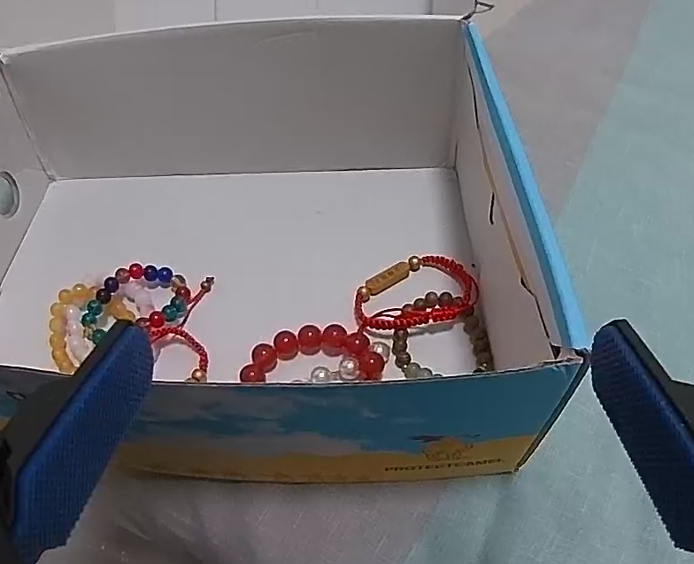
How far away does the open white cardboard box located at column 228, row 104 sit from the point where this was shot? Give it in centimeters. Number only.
34.5
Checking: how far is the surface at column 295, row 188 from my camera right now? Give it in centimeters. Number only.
38.0
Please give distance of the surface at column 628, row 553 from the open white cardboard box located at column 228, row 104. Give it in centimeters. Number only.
35.5
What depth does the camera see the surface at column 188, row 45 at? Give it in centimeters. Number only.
31.2
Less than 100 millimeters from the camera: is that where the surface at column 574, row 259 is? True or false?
false
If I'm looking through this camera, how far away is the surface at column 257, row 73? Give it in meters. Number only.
0.328
